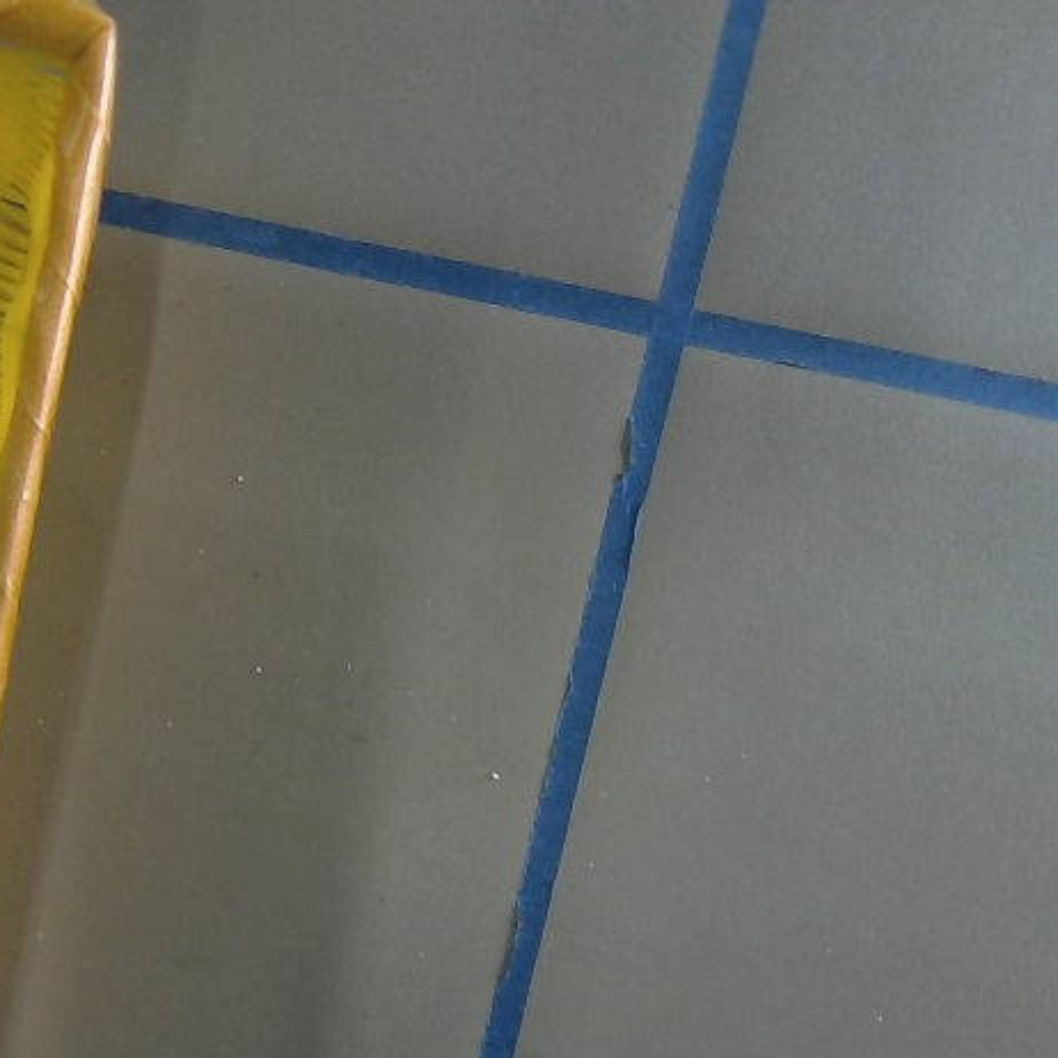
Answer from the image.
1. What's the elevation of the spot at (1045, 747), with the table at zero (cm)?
0.0
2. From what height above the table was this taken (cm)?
30.7
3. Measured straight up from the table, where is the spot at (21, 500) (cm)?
6.3
